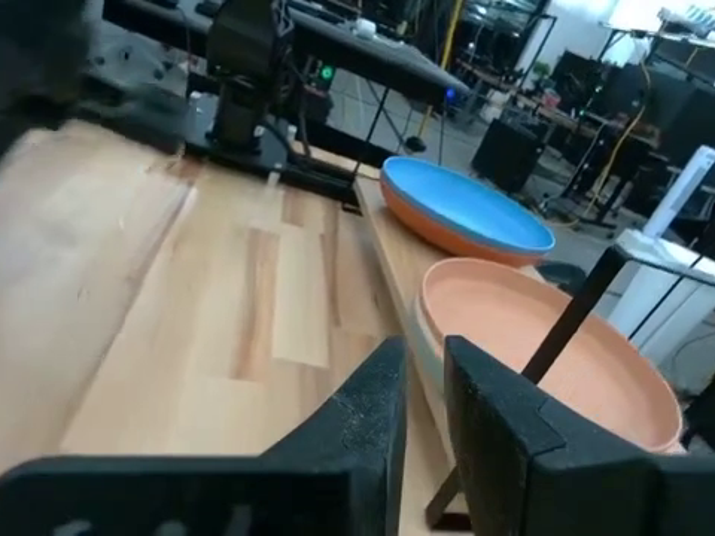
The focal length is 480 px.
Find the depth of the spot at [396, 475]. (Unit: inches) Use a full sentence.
From the lens, the spot at [396, 475] is about 3.0 inches away.
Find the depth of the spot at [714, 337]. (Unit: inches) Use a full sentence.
From the lens, the spot at [714, 337] is about 100.7 inches away.
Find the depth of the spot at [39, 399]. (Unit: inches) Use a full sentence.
From the lens, the spot at [39, 399] is about 9.7 inches away.
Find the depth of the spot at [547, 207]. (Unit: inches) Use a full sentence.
From the lens, the spot at [547, 207] is about 157.2 inches away.
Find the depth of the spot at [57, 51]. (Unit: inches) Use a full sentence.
From the lens, the spot at [57, 51] is about 8.6 inches away.
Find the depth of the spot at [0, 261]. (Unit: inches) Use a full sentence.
From the lens, the spot at [0, 261] is about 12.5 inches away.
